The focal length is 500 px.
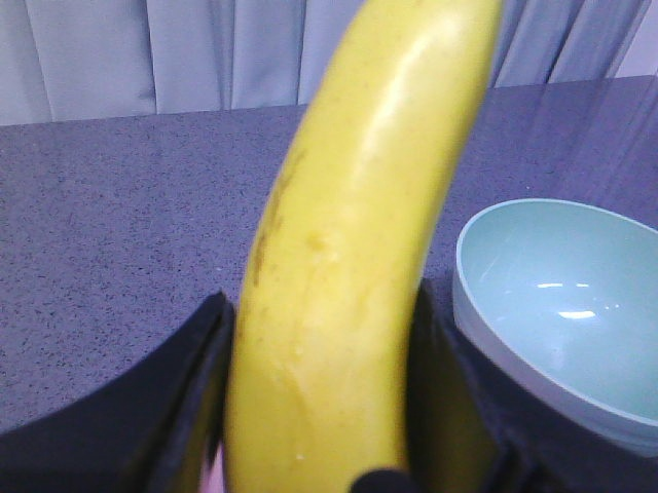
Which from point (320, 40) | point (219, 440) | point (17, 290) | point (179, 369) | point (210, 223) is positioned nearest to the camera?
point (179, 369)

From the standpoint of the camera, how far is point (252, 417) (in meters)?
0.094

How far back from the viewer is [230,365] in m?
0.102

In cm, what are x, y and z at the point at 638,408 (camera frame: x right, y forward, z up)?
(21.8, 35.9, -13.0)

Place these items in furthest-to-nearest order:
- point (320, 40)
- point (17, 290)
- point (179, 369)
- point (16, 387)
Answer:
point (320, 40) > point (17, 290) > point (16, 387) > point (179, 369)

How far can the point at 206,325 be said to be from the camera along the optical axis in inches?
3.88

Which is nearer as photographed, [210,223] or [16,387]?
[16,387]

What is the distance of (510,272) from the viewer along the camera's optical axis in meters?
0.416

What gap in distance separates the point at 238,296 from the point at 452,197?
0.919ft

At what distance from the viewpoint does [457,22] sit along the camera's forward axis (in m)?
0.104

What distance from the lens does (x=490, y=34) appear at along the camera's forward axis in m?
0.110

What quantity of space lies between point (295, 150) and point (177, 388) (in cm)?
5.4

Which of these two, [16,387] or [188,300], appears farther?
[188,300]

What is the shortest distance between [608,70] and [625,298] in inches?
27.74

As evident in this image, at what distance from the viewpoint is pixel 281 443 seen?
91mm

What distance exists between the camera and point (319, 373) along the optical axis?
9.2 centimetres

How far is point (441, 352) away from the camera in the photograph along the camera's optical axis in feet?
0.314

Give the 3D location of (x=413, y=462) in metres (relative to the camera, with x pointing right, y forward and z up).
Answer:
(0.017, 0.101, -0.048)

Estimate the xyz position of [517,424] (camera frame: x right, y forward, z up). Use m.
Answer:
(0.027, 0.073, -0.029)

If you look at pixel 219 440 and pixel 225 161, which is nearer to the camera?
pixel 219 440

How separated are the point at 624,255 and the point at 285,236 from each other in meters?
0.385

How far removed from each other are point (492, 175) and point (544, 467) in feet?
1.937

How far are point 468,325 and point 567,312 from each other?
6.00 inches
